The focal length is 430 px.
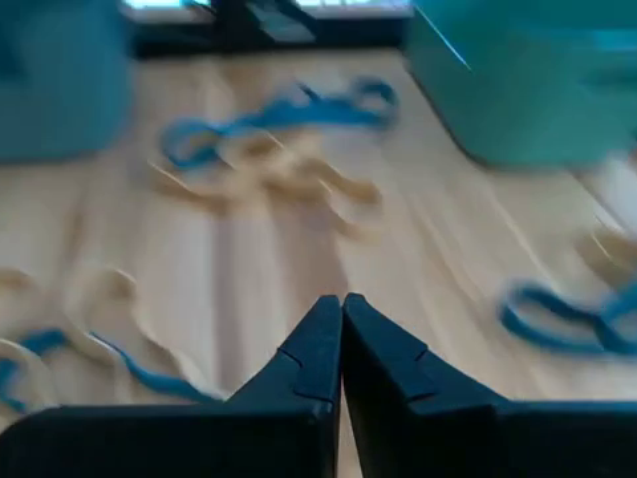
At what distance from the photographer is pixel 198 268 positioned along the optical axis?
0.931 feet

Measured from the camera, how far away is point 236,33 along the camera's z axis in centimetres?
48.5

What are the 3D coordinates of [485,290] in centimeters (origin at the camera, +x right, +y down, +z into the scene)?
(10.9, 3.4, 28.7)

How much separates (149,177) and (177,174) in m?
0.022

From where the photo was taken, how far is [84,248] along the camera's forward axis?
0.289 m

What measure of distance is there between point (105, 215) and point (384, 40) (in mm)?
397

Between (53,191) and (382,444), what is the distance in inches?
13.50

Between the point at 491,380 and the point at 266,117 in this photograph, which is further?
the point at 266,117

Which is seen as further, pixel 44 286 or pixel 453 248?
pixel 453 248

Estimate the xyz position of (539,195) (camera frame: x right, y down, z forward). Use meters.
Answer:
(0.181, -0.035, 0.357)

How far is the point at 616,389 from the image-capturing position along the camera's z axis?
244 millimetres

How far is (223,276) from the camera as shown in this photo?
0.281 metres

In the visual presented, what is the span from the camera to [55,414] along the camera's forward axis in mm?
33

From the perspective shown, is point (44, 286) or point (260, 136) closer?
point (44, 286)

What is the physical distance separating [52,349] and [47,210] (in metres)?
0.125

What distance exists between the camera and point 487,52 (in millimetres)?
312

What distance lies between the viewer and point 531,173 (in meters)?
0.377
